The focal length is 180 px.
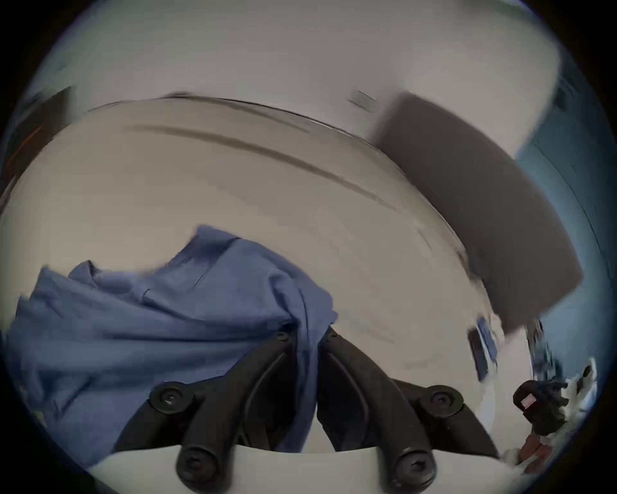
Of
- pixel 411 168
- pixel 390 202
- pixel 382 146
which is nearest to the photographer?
pixel 390 202

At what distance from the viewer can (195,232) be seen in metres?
0.211

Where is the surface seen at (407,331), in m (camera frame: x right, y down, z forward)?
(0.162, 0.137, 0.252)

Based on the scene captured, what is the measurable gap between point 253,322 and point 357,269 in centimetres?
19.9

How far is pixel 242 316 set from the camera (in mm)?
142

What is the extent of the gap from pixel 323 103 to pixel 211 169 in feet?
3.240

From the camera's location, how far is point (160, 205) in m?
0.210

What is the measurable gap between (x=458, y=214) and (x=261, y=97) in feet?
3.934

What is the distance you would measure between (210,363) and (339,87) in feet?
4.261

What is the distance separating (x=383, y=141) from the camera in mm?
1061

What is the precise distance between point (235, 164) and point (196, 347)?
0.336 meters

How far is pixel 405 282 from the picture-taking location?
0.324 meters

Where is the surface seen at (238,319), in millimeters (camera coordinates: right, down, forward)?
(-60, 61, 141)

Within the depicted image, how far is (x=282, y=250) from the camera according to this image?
25.5cm

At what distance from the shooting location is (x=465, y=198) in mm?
624

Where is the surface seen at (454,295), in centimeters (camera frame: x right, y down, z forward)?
(40.2, 13.1, 38.9)

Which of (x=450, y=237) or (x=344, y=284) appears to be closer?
(x=344, y=284)

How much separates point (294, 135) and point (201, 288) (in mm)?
608

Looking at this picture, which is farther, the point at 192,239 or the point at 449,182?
the point at 449,182

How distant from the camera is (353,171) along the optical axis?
0.561m

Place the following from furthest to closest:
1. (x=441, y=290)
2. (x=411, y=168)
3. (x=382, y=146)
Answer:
(x=382, y=146) > (x=411, y=168) > (x=441, y=290)

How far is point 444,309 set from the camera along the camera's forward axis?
0.331 metres

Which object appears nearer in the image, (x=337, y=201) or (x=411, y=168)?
(x=337, y=201)
